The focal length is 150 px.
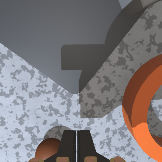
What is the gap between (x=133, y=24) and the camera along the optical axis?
0.131 meters

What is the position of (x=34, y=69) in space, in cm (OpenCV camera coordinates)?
(-4.2, -1.0, 13.6)

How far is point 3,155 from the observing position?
152 mm

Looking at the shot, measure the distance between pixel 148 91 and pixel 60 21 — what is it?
0.303 feet

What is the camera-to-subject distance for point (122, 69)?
13.9cm

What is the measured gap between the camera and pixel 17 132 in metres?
0.148

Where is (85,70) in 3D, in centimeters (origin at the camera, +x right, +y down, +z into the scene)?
(0.4, -0.9, 13.8)

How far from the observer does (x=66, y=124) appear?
0.148 m

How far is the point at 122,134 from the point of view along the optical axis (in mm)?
154

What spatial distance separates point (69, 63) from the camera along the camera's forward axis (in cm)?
13.6

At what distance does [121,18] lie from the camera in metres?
0.130

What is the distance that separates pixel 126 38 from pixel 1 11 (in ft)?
0.357

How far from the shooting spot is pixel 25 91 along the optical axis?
5.49 inches

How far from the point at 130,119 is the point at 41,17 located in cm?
11.4

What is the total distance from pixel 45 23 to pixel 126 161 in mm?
159

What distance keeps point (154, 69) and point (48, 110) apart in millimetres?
99

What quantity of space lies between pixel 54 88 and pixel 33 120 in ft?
0.127

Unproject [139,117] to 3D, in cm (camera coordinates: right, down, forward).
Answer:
(4.7, 3.0, 12.4)
